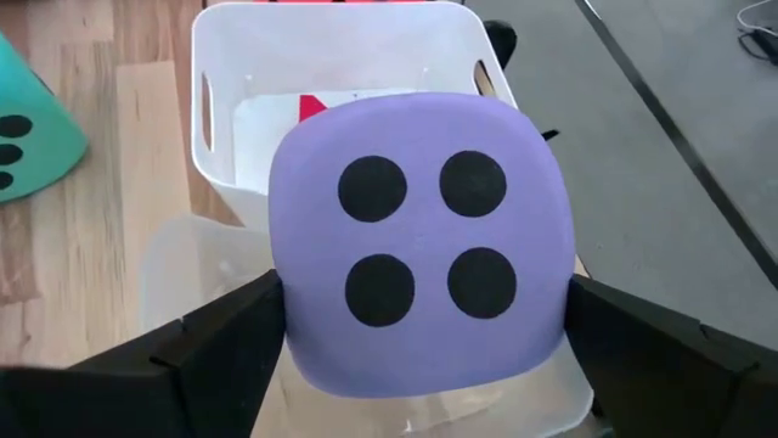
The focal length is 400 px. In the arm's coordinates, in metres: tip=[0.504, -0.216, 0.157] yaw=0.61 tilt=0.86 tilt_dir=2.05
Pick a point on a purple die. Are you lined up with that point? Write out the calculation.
Purple die: at (418, 243)
Going straight down, the gripper lands at: (428, 287)
Error right in the picture ≈ -0.006 m
Error up in the picture ≈ 0.005 m
Picture right, in the arm's axes = (cos(yaw), sin(yaw)) = (cos(0.61), sin(0.61)) = (0.820, 0.573)
Picture up, in the arm's axes = (-sin(yaw), cos(yaw)) = (-0.573, 0.820)
Move = error right × picture right + error up × picture up = -0.006 × (0.820, 0.573) + 0.005 × (-0.573, 0.820) = (-0.008, 0.001) m
Target = tip + move = (0.504, -0.216) + (-0.008, 0.001) = (0.496, -0.215) m
Distance to move = √((-0.008)² + 0.001²) = 0.008 m
Lined up (within 0.02 m)? 0.008 < 0.02, so yes
